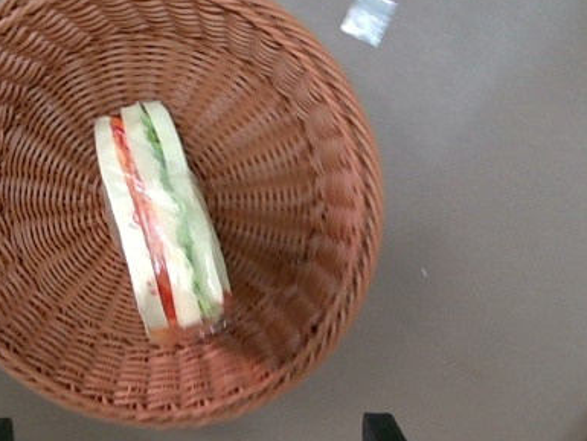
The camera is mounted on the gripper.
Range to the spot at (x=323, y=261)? 39.0 cm.
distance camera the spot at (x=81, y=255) 40.5 cm.
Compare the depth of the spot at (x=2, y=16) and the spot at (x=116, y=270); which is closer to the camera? The spot at (x=2, y=16).
